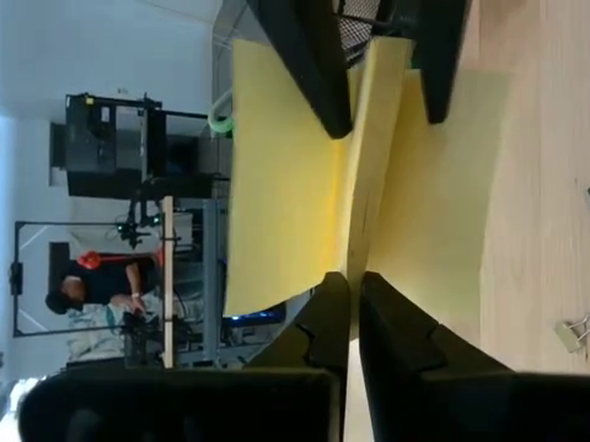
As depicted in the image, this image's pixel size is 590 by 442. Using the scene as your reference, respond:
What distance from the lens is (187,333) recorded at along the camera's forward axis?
10.204 feet

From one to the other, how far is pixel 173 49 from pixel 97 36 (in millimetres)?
729

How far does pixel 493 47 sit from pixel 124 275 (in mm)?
3119

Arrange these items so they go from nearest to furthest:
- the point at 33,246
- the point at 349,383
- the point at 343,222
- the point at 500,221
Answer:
the point at 343,222
the point at 500,221
the point at 349,383
the point at 33,246

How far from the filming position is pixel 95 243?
345.3cm

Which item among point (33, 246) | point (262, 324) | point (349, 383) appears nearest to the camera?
point (349, 383)

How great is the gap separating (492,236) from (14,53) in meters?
4.757

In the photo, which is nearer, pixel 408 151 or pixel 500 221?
pixel 408 151

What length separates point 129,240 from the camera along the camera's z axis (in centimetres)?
329.0

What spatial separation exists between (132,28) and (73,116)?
6.002 ft

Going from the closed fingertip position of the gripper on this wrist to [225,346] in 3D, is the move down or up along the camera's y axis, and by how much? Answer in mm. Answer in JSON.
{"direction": "down", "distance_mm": 920}

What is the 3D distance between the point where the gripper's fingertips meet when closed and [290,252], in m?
0.027

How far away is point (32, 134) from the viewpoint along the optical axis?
3.788 metres

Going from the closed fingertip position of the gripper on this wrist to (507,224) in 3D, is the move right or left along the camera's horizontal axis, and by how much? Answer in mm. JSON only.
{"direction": "right", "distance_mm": 127}

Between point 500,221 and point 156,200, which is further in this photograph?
point 156,200

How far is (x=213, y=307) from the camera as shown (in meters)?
2.724

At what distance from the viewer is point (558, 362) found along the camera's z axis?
22.6cm

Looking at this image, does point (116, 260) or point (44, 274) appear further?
point (44, 274)

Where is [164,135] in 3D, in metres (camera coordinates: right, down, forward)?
(-1.012, -0.661, 3.138)

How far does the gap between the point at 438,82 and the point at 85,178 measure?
3.418 metres

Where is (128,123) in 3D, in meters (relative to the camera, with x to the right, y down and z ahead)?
(-1.245, -0.731, 3.041)

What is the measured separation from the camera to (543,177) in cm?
23.7

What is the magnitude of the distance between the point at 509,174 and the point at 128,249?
336.3 centimetres

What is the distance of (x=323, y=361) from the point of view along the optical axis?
6.0 centimetres

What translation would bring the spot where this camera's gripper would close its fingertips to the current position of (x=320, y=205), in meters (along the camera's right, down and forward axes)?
(-0.007, -0.025, 0.018)

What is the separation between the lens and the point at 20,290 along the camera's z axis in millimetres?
3502

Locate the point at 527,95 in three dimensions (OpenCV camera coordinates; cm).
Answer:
(15.0, -8.1, 24.8)
